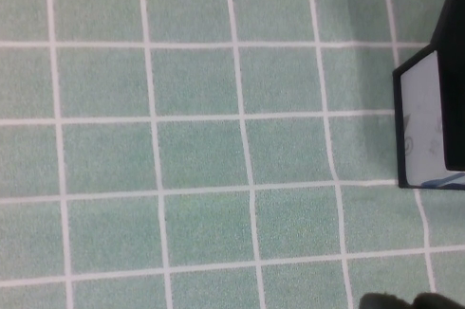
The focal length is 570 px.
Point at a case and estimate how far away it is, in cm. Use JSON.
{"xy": [442, 114], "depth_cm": 28.5}
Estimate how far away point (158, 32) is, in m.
0.29
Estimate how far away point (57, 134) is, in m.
0.28
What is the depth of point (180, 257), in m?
0.28
